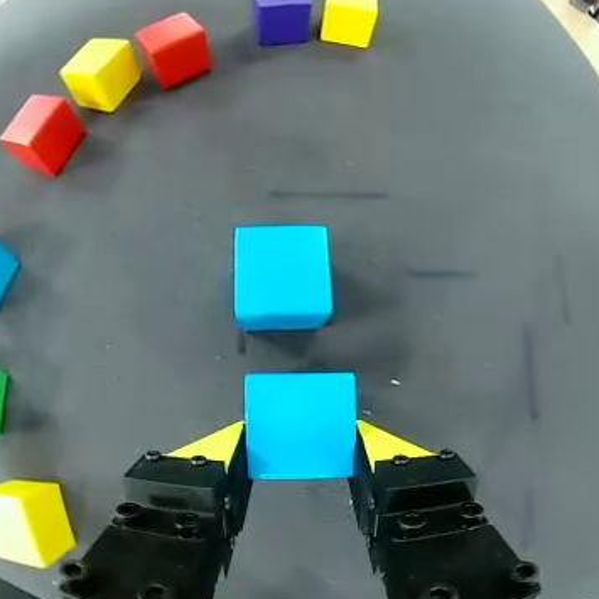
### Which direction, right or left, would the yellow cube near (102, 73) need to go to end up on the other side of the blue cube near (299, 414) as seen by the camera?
Right.

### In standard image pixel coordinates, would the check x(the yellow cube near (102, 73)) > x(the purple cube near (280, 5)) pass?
No.

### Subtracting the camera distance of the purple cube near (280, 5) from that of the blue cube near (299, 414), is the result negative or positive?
Negative.

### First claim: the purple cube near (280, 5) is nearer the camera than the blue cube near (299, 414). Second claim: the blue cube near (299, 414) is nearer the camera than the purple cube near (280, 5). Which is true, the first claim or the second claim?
The second claim.

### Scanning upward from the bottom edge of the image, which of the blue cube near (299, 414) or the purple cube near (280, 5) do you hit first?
The blue cube.

